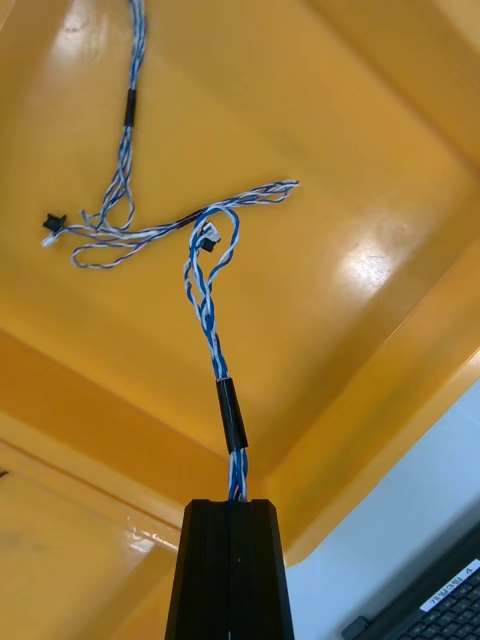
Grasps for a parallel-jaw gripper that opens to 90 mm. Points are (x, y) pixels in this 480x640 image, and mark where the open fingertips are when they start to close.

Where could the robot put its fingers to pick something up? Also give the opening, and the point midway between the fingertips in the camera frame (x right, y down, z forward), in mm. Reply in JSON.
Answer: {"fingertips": [[188, 318], [241, 323]], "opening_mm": 31, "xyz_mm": [-9, 1, 229]}

